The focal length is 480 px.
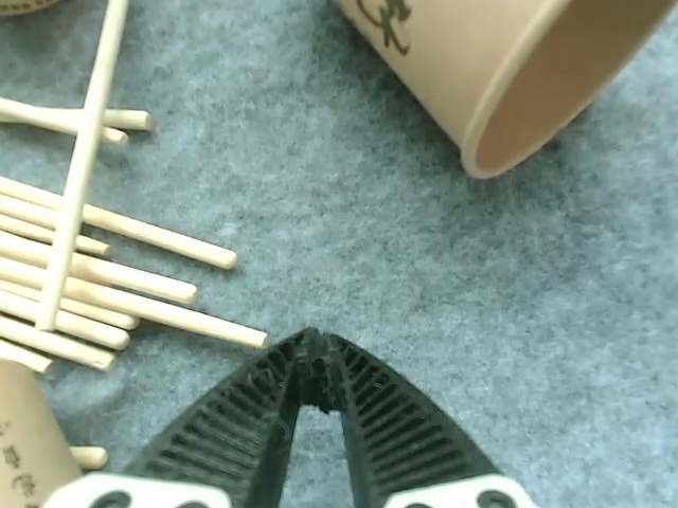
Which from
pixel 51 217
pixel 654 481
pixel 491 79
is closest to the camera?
pixel 491 79

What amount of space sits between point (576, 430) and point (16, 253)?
0.169 meters

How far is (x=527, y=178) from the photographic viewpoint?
140 mm

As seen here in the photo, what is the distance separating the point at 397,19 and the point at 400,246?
0.062 meters

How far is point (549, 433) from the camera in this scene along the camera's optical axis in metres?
0.128

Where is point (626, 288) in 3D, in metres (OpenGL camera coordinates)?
(0.076, -0.009, -0.133)

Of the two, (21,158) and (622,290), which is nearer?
(622,290)

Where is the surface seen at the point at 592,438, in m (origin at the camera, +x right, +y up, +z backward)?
(0.064, -0.049, -0.127)

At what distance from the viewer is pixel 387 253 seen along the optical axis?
0.142m

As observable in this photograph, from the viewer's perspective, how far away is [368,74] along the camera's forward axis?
151 millimetres

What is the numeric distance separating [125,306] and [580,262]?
0.429 ft

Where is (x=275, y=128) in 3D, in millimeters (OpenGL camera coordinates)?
(-24, 40, -152)

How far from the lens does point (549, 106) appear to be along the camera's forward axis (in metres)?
0.135

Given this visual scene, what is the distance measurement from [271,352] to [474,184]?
7.6cm

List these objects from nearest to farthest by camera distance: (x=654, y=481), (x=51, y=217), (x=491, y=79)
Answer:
(x=491, y=79) → (x=654, y=481) → (x=51, y=217)

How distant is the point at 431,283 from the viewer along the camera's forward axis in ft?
0.456

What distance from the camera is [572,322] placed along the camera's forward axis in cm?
13.3

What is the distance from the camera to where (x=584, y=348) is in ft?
0.431

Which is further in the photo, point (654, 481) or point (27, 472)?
point (654, 481)

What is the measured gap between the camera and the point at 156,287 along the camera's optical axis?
0.140m

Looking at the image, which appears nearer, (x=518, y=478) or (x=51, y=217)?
(x=518, y=478)

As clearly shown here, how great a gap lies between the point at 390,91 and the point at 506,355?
0.087 meters

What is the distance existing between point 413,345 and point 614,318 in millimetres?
55
